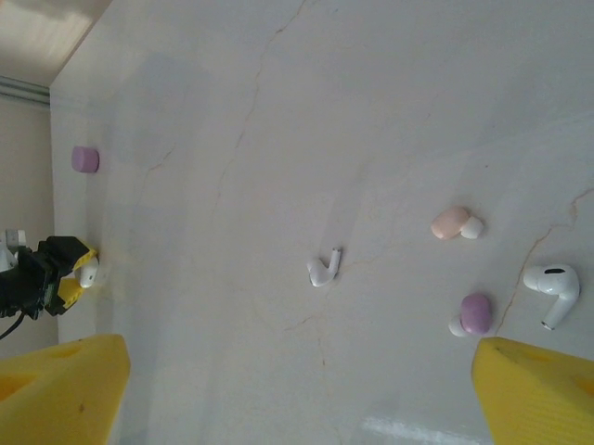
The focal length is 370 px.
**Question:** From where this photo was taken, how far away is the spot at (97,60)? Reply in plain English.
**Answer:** The distance between the lens and the spot at (97,60) is 59 cm.

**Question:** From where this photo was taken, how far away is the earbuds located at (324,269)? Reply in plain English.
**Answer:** The distance between the lens and the earbuds located at (324,269) is 27 cm.

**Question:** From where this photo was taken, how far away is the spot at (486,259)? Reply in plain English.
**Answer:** The distance between the lens and the spot at (486,259) is 20 cm.

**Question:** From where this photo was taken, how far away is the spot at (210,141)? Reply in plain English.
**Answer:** The distance between the lens and the spot at (210,141) is 38 cm.

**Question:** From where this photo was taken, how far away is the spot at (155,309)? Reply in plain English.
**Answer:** The distance between the lens and the spot at (155,309) is 45 cm.

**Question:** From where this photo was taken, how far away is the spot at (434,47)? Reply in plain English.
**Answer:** The distance between the lens and the spot at (434,47) is 22 cm.

